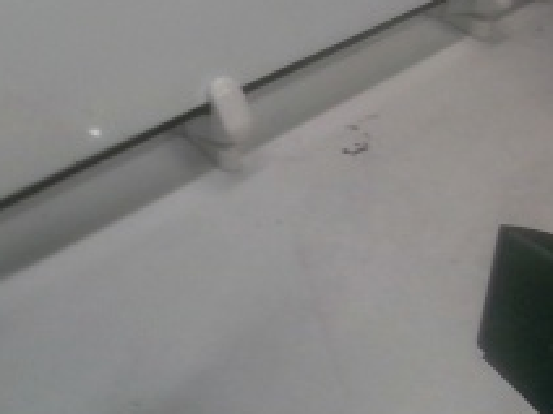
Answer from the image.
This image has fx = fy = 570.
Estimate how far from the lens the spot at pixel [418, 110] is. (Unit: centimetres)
Close to 26.2 centimetres.
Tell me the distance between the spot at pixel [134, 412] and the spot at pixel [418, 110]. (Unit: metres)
Around 0.179 metres, point to point.
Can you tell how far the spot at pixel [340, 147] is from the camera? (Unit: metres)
I'd estimate 0.236 metres.
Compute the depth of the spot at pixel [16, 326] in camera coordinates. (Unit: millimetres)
Looks like 158 millimetres.
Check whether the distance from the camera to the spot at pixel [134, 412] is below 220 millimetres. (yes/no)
yes
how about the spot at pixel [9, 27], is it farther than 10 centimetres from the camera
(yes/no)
yes
